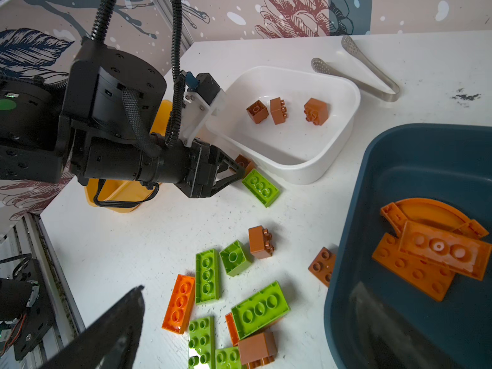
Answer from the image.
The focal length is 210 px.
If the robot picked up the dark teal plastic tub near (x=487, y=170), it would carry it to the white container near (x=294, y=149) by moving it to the left in the frame.
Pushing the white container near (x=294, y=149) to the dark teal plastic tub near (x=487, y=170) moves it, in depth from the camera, closer
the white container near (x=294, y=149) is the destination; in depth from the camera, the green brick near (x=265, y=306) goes farther
